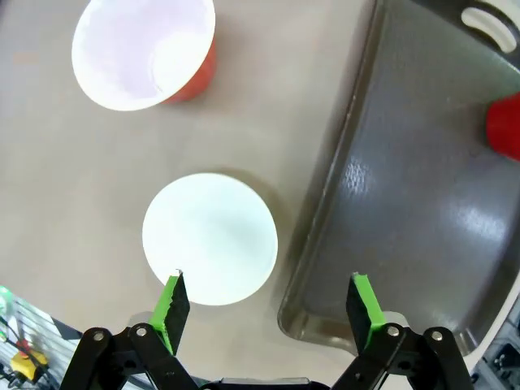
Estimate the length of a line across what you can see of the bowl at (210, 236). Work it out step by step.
Real size: about 11.3 cm
Edges: (152, 199), (269, 276)
Size in pixels = sqrt((269 - 152)^2 + (276 - 199)^2) = 140 px
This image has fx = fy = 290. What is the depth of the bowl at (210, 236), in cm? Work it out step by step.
Depth = focal length * real size / size in pixels = 290 * 11.3 / 140 = 23.4 cm
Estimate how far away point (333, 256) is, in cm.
28.2
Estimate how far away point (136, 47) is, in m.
0.212
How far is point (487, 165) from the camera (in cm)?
25.8
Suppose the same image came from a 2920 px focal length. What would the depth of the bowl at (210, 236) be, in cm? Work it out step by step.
Depth = focal length * real size / size in pixels = 2920 * 11.3 / 140 = 235.7 cm
